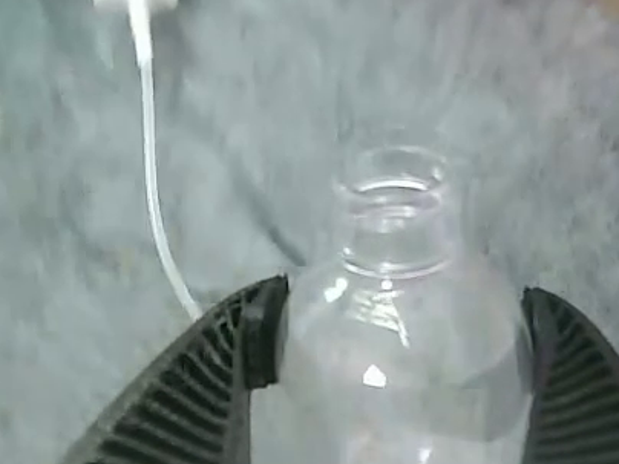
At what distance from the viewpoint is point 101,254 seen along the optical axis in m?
0.228

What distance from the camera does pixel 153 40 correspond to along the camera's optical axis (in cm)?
23.1

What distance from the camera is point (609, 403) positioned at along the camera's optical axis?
98 mm

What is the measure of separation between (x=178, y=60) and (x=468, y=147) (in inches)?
3.99

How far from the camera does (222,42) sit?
233 mm

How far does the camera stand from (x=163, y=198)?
22.9 cm

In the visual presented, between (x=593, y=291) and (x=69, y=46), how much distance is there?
19.1 cm

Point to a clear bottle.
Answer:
(389,287)

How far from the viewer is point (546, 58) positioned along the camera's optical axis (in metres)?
0.237

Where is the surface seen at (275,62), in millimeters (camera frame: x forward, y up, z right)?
(235, 58, -12)

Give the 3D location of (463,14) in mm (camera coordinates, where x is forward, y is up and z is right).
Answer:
(237, 77, 54)

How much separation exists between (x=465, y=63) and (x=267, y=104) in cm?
7.1

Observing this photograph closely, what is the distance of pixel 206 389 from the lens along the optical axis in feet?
0.352

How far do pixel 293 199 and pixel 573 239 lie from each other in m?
0.097

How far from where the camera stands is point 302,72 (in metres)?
0.236
